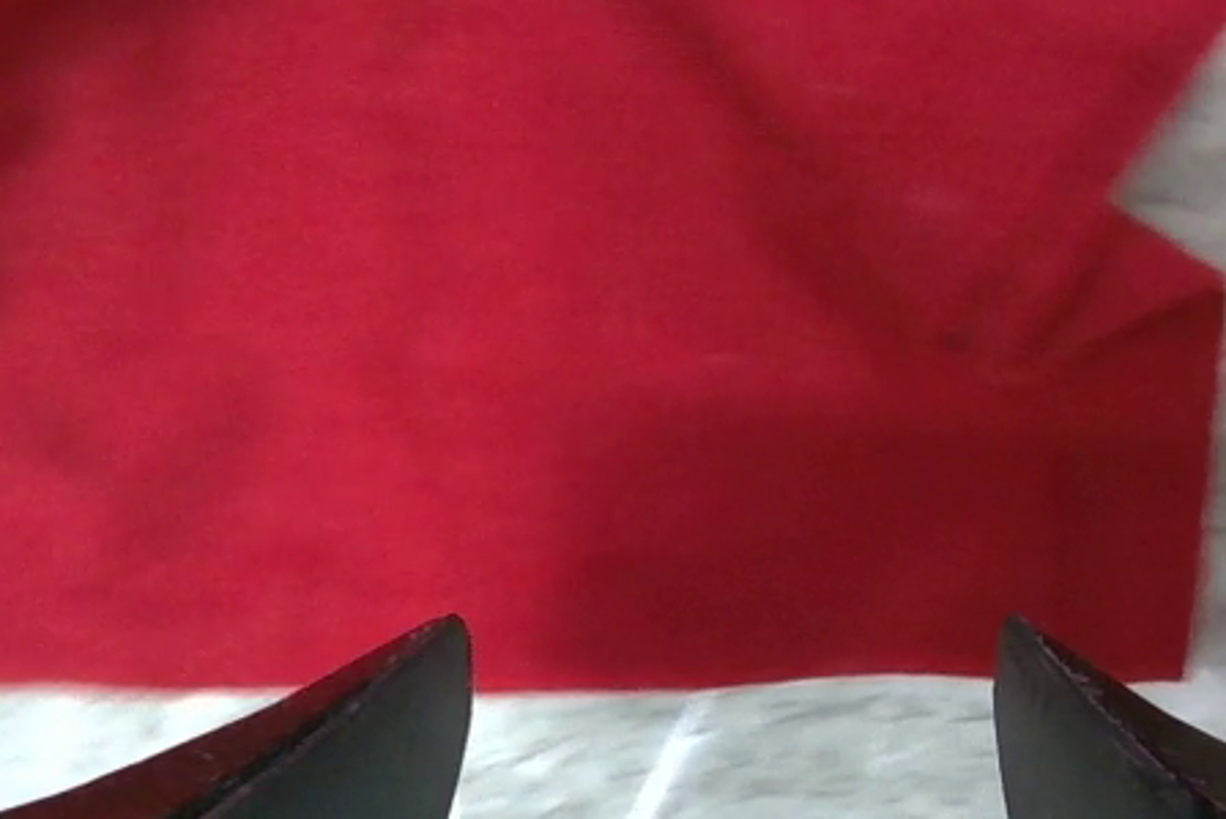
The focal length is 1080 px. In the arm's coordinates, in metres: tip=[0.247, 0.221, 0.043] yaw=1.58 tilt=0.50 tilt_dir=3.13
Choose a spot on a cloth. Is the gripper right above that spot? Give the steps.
Cloth: pixel (614, 264)
Going straight down, the gripper lands at: (734, 558)
Gap right in the picture ≈ -0.017 m
Gap up in the picture ≈ 0.048 m
Picture right, in the arm's axes = (cos(yaw), sin(yaw)) = (cos(1.58), sin(1.58)) = (-0.009, 1.000)
Picture up, in the arm's axes = (-sin(yaw), cos(yaw)) = (-1.000, -0.009)
Move = gap right × picture right + gap up × picture up = -0.017 × (-0.009, 1.000) + 0.048 × (-1.000, -0.009) = (-0.048, -0.017) m
New position = tip + move = (0.247, 0.221) + (-0.048, -0.017) = (0.199, 0.204) m
Length of the move = √((-0.048)² + (-0.017)²) = 0.051 m
Lined up (within 0.02 m)? 0.051 ≥ 0.02, so no
